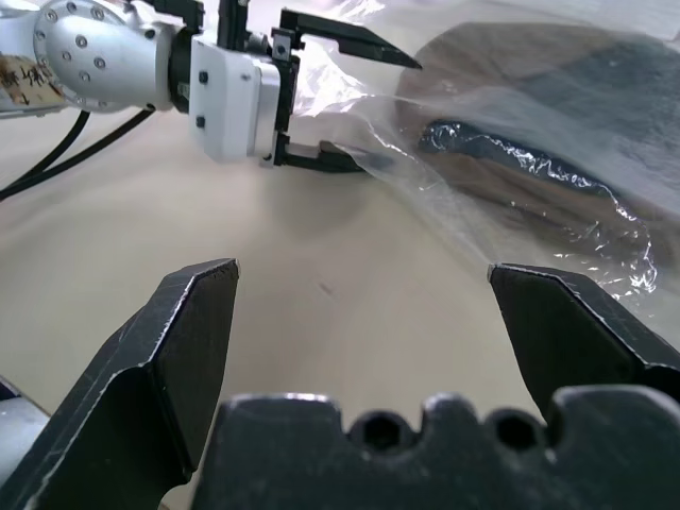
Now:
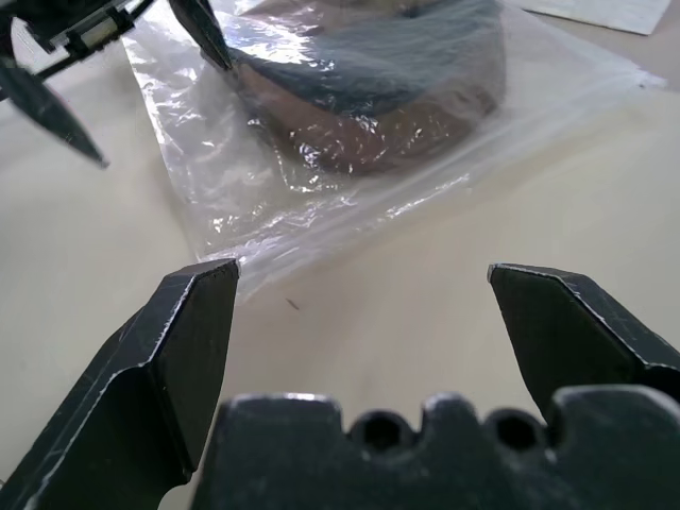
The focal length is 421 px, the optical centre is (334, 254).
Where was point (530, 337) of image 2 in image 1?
on the gripper
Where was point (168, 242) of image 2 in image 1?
[208, 223]
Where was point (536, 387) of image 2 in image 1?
on the gripper
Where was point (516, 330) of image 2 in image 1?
on the gripper
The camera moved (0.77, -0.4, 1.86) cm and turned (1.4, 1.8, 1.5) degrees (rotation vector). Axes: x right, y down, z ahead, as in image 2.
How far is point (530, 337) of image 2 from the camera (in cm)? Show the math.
Match in image 1: it moves with the camera, so can't triangulate
Depth ≈ 8.5 cm
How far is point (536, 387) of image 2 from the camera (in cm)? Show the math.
Match in image 1: it moves with the camera, so can't triangulate
Depth ≈ 8.3 cm
